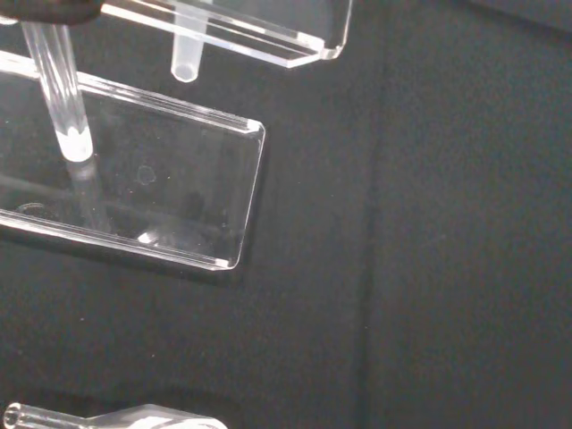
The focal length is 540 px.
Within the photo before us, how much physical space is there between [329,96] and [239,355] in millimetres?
178

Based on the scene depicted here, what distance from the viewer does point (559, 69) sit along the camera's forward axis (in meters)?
0.424

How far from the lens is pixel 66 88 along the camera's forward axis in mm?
238

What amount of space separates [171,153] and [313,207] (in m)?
0.090

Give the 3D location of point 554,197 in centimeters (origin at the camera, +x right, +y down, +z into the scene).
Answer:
(18.3, -1.3, 37.9)

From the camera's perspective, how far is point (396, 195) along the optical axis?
34.8 cm

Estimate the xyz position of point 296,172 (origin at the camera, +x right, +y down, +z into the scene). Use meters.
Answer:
(0.005, -0.026, 0.336)

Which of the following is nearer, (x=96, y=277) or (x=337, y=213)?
(x=96, y=277)

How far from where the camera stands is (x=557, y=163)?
0.391 metres

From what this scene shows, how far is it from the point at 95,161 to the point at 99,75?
5.7 centimetres

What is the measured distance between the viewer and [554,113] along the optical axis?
406mm

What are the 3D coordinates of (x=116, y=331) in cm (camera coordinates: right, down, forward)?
(-8.7, 5.9, 27.9)

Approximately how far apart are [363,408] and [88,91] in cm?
23.7

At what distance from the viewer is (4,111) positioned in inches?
11.95

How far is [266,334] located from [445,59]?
0.240 meters

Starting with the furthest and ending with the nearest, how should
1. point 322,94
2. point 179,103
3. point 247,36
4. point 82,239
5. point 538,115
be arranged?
point 538,115, point 322,94, point 179,103, point 82,239, point 247,36

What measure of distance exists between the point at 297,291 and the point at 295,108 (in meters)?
0.120

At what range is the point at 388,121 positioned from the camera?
1.204 ft

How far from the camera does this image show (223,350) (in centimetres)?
28.9

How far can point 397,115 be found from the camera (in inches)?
14.58

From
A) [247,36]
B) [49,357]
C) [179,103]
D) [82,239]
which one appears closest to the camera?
[247,36]

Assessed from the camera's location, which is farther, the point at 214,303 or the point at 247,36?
the point at 214,303

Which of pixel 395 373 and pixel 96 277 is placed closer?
pixel 96 277
